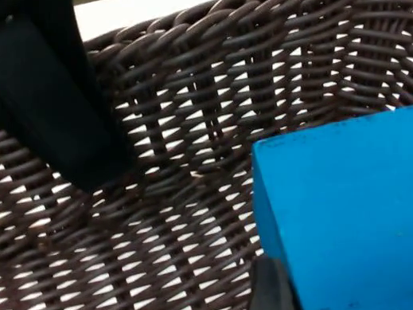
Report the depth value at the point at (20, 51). The distance between the camera and the point at (20, 51) comes out to 0.141 meters.
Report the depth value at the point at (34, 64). The distance between the camera and the point at (34, 64) comes out to 0.145 meters.
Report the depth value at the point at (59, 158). The distance between the camera and the point at (59, 158) comes out to 0.172 meters.
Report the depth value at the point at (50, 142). The distance between the camera and the point at (50, 142) comes out to 0.167 meters.
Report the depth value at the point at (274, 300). The distance between the camera and the point at (274, 300) comes out to 0.092 meters.
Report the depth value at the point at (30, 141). The distance between the camera and the point at (30, 141) comes out to 0.168 meters.
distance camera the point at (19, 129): Looking through the camera, the point at (19, 129) is about 0.165 meters away.
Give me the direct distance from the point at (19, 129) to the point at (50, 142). Between the point at (19, 129) and the point at (50, 142), the distance is 0.011 meters.
